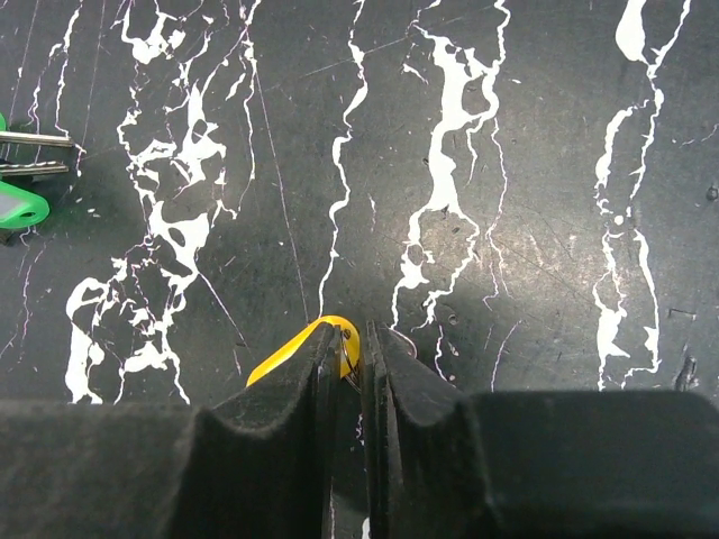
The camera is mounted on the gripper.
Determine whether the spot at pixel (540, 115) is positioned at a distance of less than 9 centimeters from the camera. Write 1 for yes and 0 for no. 0
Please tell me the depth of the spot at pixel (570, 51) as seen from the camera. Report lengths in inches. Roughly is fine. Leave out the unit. 6
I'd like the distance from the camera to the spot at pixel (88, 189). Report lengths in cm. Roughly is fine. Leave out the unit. 18
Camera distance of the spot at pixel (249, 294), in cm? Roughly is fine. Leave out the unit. 17
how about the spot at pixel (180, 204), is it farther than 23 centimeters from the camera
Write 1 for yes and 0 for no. 0
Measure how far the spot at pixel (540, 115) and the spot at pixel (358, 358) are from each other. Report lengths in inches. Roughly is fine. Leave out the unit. 4
